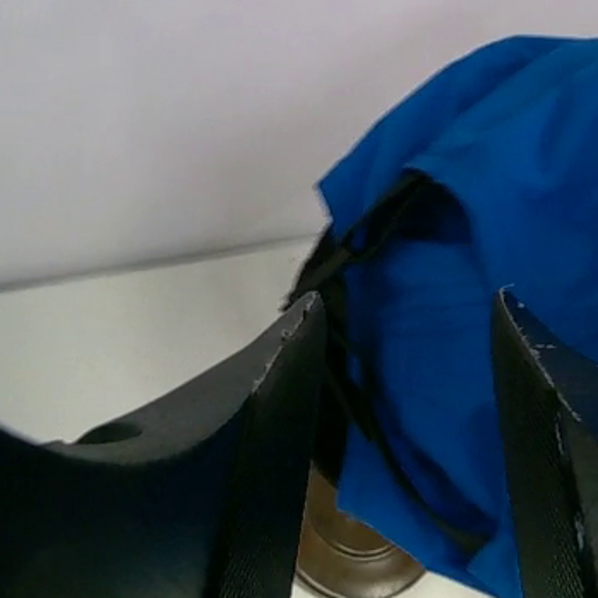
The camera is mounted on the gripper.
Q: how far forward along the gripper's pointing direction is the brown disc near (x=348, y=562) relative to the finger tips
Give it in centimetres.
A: Around 3.4 centimetres forward.
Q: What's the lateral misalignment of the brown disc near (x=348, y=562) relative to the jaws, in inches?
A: Just about 1.4 inches left.
